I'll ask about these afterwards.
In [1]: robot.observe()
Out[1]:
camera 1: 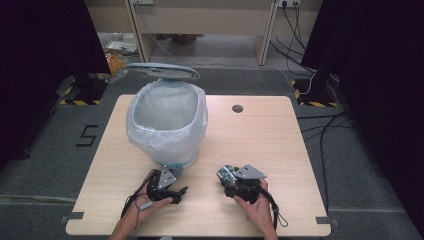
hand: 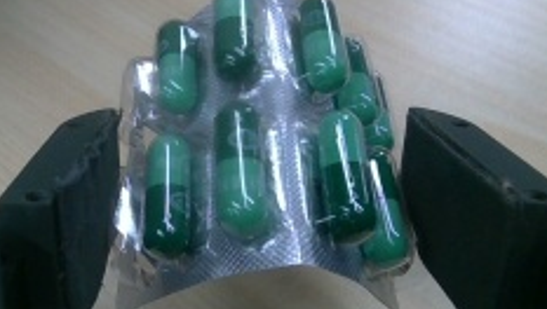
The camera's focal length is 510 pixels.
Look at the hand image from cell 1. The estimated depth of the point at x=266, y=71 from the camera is 9.6 centimetres.
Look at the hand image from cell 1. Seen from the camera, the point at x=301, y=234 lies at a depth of 7.8 centimetres.
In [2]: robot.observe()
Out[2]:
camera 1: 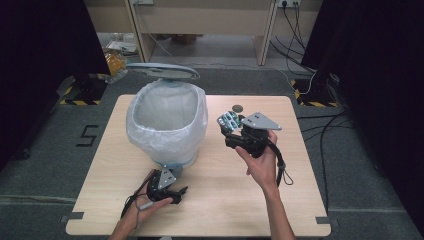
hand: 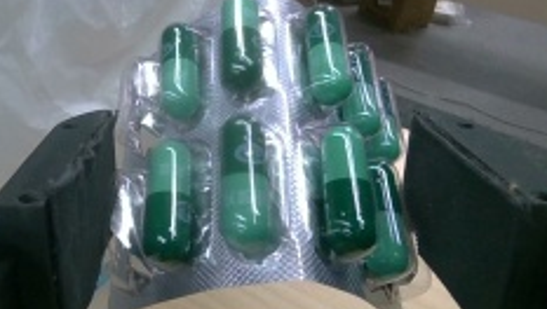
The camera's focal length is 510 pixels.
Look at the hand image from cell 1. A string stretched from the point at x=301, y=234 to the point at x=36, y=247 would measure 3.7 centimetres.
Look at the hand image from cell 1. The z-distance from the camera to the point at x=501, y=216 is 7.2 centimetres.
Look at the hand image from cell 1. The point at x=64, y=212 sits 6.7 centimetres from the camera.
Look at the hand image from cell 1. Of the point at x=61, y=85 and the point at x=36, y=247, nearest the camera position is the point at x=36, y=247.
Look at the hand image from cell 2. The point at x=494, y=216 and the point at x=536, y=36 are 206.8 centimetres apart.
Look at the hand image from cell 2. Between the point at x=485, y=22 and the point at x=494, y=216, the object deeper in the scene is the point at x=485, y=22.
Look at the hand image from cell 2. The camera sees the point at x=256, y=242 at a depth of 7.8 centimetres.
